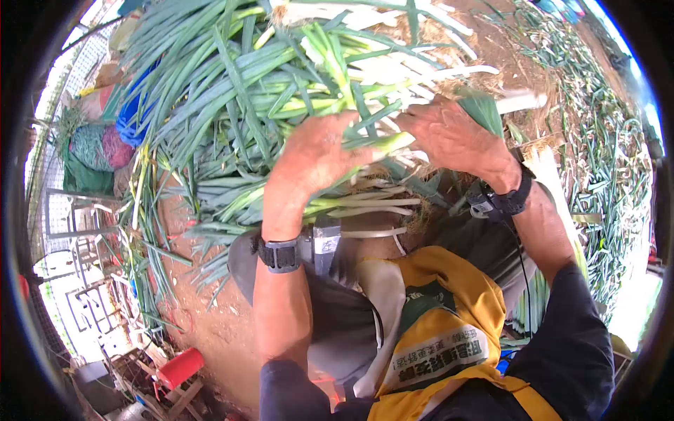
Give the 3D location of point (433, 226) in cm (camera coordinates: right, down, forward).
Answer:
(30.4, 4.7, 66.4)

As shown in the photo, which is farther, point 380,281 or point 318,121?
point 380,281

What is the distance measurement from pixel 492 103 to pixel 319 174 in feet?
0.874

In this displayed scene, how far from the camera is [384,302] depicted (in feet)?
1.196

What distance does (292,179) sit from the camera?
19.4cm

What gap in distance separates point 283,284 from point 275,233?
0.061 m

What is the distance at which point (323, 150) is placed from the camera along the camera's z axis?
207mm

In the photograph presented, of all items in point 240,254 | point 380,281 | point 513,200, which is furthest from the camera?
point 380,281

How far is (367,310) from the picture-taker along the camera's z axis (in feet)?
1.131

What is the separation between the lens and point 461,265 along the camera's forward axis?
0.377 meters

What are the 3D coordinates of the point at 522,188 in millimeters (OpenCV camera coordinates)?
(223, -28, 194)

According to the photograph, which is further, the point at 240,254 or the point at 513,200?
the point at 240,254

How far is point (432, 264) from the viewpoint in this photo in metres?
0.446

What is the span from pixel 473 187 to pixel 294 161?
24.0 centimetres

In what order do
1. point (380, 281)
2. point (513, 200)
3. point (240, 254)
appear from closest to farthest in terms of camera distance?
point (513, 200) → point (240, 254) → point (380, 281)

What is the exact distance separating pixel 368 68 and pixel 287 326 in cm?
63.4

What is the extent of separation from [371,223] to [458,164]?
0.516 metres

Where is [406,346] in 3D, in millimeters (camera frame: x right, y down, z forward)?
(106, 217, 287)

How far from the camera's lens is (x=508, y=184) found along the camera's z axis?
19.6cm

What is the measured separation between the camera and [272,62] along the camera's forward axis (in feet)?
1.310

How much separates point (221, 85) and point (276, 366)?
0.579m

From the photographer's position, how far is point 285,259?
0.692 ft
